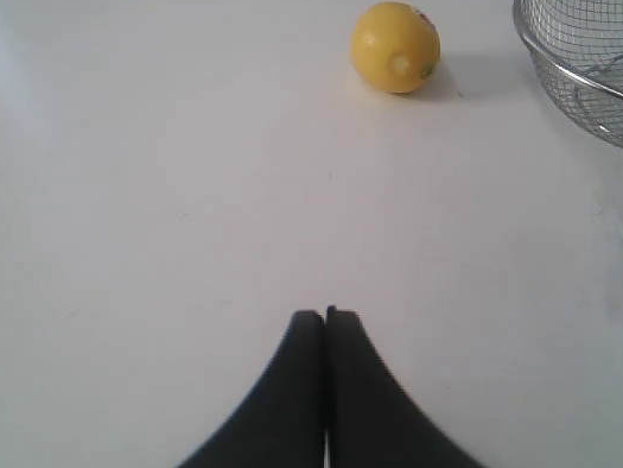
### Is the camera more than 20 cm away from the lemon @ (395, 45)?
yes

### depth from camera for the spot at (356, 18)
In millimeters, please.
480

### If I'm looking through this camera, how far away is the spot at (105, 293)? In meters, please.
0.30

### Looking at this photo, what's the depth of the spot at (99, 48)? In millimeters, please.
460

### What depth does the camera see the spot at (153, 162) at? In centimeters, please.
36

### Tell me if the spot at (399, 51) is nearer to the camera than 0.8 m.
yes

